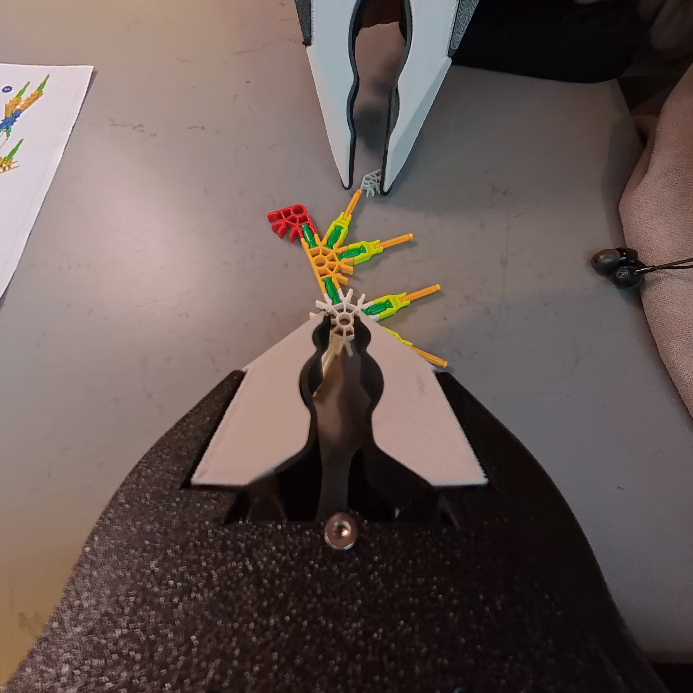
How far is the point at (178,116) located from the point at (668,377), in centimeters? It's about 34.4 centimeters.
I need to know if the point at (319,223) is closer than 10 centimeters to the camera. no
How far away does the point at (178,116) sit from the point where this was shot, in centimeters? It's 20.2 centimeters away.
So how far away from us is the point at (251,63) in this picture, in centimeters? It's roughly 22.0 centimeters from the lens.
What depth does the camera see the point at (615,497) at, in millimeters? The depth is 139 millimeters.
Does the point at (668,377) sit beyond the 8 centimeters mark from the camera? yes
